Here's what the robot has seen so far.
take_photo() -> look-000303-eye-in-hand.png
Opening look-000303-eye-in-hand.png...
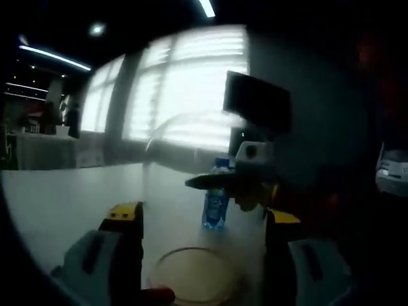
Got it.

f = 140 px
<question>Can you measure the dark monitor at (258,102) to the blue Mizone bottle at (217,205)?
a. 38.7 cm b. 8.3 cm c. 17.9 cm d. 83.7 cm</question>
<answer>d</answer>
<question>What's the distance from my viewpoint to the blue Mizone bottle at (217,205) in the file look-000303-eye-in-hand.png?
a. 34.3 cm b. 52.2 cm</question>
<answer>a</answer>
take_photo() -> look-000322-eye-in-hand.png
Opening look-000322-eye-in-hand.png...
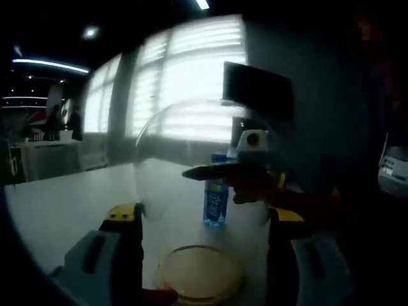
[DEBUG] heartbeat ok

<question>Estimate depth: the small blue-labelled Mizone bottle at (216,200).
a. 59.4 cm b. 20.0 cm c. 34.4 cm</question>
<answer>c</answer>
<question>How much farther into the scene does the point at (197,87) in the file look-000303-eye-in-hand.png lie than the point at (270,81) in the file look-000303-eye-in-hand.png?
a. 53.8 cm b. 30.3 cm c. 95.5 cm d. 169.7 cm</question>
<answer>b</answer>
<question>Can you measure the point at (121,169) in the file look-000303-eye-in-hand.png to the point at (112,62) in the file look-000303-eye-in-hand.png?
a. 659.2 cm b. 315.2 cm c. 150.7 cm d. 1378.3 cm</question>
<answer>b</answer>
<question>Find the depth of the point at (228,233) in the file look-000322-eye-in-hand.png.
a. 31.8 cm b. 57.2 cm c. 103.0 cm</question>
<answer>a</answer>
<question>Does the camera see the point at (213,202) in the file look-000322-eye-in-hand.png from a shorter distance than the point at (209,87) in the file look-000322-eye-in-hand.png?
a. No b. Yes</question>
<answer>b</answer>
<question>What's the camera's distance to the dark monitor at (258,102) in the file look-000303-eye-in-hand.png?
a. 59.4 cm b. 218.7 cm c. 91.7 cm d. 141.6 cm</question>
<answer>c</answer>
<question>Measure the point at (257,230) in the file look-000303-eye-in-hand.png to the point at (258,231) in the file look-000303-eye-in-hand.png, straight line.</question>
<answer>0.4 cm</answer>
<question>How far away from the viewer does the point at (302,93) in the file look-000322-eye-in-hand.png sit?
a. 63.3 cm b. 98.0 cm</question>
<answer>b</answer>
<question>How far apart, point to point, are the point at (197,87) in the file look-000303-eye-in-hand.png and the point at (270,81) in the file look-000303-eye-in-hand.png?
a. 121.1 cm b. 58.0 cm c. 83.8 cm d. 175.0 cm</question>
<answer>c</answer>
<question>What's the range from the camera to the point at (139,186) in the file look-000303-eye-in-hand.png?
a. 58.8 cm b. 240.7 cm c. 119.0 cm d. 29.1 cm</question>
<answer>a</answer>
